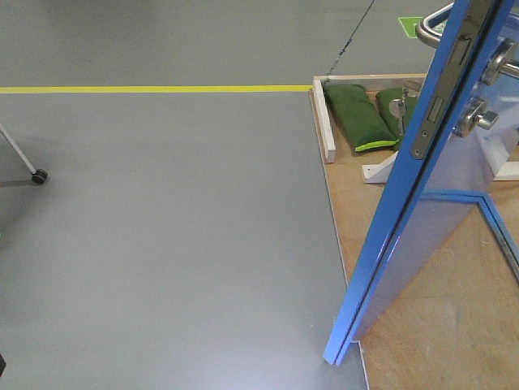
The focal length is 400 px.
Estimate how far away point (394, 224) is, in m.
0.662
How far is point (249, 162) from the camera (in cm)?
180.4
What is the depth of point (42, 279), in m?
1.432
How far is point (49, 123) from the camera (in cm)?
202.1
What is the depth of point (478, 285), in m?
1.358
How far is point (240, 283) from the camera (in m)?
1.417
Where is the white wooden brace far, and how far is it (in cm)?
(503, 167), 167.5 cm
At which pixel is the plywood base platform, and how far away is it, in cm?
(455, 323), 129.3 cm
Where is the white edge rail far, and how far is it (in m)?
(381, 82), 2.063 m
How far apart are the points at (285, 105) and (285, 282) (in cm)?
98.4
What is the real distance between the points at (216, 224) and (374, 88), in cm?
113.0
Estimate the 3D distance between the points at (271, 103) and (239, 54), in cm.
45.7
